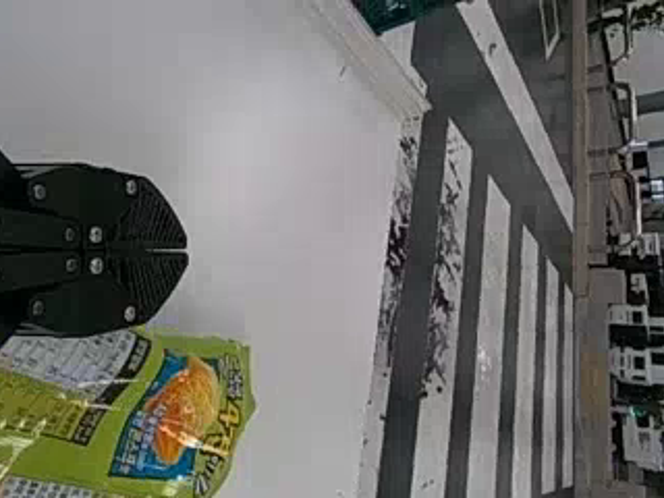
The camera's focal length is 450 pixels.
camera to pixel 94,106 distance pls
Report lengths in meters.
Roughly 0.287 m from the viewpoint.
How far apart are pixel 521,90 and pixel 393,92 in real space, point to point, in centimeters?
approx 420.7 cm
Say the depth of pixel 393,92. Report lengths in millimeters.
Pixel 393,92 sits about 566 mm away.
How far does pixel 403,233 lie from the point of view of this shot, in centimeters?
Its depth is about 219.0 cm.
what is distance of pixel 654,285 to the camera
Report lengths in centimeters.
The camera is 840.5 cm from pixel 654,285.
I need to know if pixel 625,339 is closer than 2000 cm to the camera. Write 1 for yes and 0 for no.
1
